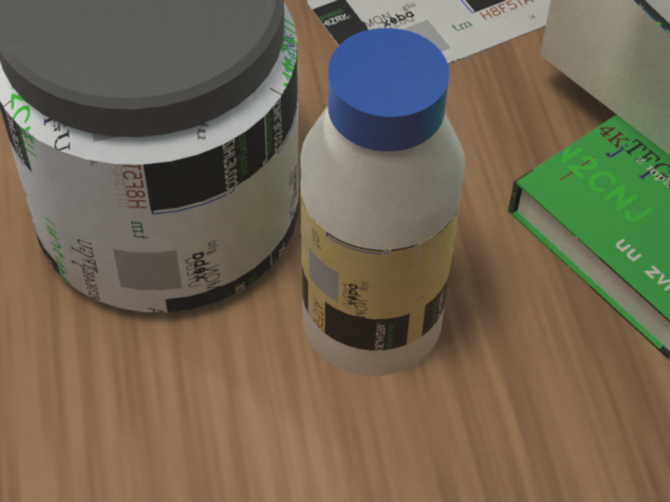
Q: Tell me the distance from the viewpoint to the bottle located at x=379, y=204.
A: 33.8 centimeters
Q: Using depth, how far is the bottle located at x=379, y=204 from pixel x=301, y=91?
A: 14.3 centimeters
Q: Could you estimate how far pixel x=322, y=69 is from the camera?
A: 47.8 centimeters
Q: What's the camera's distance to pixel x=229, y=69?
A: 34.4 centimeters
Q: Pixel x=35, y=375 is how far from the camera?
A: 40.2 centimeters
